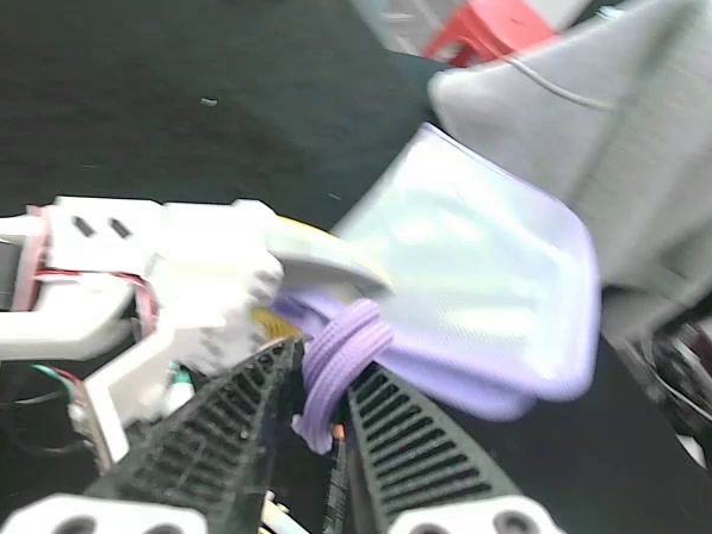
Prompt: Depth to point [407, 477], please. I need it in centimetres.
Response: ~9.2 centimetres

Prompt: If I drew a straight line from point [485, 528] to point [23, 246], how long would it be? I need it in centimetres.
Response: ~20.3 centimetres

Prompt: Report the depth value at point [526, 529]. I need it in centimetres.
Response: ~8.0 centimetres

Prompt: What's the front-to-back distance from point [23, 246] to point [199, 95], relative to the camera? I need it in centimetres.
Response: ~28.4 centimetres

